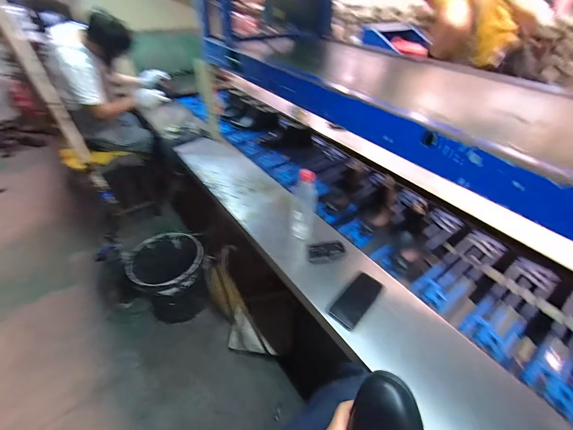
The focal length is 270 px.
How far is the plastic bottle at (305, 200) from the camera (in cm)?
77.0
